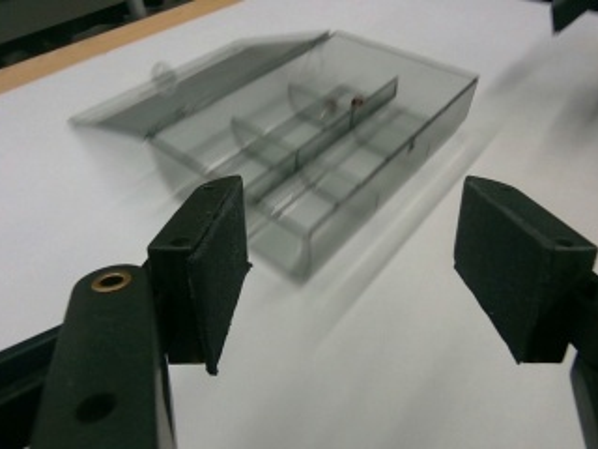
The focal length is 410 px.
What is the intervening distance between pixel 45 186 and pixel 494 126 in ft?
1.081

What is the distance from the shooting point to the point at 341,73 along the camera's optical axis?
34.6 cm

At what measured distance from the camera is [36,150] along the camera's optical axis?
31.4cm

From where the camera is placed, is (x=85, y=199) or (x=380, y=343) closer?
(x=380, y=343)

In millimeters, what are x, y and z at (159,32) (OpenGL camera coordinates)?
(-150, 208, -449)

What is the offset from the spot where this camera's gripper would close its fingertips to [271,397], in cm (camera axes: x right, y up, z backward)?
(-2.8, -7.4, -6.9)

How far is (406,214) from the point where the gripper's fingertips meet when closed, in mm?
148

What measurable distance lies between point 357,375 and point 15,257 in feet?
0.678

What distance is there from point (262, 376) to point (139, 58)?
351 mm

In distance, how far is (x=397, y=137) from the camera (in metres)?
0.298

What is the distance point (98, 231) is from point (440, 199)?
0.704ft

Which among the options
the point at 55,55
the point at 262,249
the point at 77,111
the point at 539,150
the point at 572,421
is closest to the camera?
the point at 572,421

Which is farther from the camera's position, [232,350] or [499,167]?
[499,167]

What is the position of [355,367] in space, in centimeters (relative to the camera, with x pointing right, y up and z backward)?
(2.7, -6.6, -18.6)

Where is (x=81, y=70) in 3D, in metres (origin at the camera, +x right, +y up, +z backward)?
(-0.206, 0.147, -0.397)

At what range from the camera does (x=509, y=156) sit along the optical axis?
11.11 inches

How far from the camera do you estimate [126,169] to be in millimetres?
294

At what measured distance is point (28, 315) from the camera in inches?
8.53

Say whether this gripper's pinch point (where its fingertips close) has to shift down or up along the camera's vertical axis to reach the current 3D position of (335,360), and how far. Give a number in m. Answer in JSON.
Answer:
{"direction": "down", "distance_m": 0.061}

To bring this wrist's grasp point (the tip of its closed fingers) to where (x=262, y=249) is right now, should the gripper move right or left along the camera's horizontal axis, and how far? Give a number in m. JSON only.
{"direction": "left", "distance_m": 0.037}

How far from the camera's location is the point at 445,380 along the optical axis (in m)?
0.179

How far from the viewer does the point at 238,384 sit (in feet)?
0.607

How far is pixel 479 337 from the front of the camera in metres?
0.192

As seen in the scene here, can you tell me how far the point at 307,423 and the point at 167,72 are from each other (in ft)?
1.058

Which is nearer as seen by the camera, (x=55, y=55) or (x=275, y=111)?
(x=275, y=111)

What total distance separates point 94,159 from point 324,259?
0.633 ft

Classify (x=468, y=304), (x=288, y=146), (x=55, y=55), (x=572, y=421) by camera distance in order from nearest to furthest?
(x=572, y=421) → (x=468, y=304) → (x=288, y=146) → (x=55, y=55)
